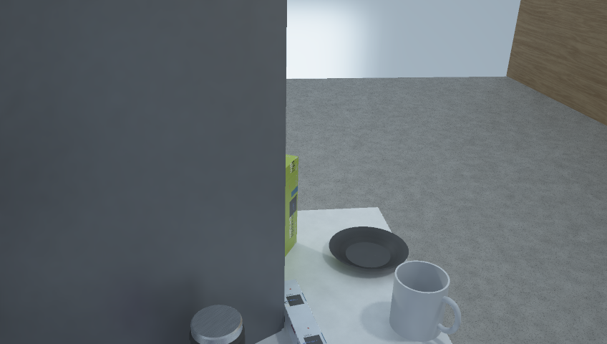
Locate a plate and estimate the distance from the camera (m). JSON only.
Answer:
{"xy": [368, 248], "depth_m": 1.110}

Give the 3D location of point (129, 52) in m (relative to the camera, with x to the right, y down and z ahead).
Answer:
(-0.191, -0.130, 0.557)

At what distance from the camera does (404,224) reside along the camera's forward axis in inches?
98.71

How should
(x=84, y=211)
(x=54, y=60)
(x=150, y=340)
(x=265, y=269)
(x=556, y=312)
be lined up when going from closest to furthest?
(x=54, y=60)
(x=84, y=211)
(x=150, y=340)
(x=265, y=269)
(x=556, y=312)

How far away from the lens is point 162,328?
2.357ft

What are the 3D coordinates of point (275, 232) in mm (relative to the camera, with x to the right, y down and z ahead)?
(-43, 94, 787)

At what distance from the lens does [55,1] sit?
19.57 inches

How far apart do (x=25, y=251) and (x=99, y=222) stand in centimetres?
8.3

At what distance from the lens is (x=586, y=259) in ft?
7.446

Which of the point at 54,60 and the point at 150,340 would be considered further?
the point at 150,340

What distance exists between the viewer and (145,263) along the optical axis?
66.4 cm

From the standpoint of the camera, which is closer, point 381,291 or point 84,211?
point 84,211

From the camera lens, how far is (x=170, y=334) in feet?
2.398

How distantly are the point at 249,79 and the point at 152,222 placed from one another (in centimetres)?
22.2

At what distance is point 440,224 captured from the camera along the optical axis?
2.515m

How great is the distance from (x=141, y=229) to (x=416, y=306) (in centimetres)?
45.7

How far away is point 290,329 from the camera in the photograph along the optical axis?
858 millimetres

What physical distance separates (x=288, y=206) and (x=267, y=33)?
46.1 centimetres

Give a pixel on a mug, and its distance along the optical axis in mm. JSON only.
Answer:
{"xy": [419, 307], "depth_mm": 832}
